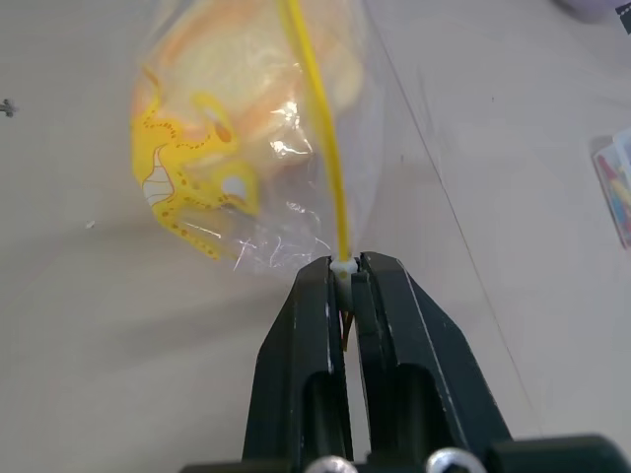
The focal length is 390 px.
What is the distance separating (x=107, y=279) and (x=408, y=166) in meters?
0.163

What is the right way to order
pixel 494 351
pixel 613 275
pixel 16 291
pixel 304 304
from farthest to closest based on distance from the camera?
pixel 613 275
pixel 494 351
pixel 16 291
pixel 304 304

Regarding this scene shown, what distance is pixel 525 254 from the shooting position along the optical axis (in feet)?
0.817

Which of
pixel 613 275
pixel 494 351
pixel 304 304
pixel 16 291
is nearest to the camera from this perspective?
pixel 304 304

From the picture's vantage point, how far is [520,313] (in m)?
0.231

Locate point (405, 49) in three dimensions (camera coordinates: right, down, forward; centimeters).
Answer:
(6.1, -12.1, 25.3)

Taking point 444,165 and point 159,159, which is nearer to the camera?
point 159,159

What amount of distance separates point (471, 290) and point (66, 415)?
0.642ft

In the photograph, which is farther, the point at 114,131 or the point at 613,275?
the point at 613,275

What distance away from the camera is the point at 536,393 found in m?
0.219

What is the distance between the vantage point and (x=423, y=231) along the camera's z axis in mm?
216

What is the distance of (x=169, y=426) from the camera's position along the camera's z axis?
0.446 feet

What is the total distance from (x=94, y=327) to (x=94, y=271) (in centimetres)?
2.0

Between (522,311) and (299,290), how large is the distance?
203mm

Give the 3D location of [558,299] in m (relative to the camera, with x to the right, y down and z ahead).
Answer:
(0.159, 0.041, 0.252)

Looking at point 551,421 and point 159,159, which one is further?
point 551,421

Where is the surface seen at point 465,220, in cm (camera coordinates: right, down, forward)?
(9.2, -0.9, 23.3)

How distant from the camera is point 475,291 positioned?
0.724 ft

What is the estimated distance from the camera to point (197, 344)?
14.8 centimetres

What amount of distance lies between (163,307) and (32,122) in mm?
85

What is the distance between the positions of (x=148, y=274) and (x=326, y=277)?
91 millimetres

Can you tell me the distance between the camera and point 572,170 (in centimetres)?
30.6

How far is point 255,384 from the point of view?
0.065m
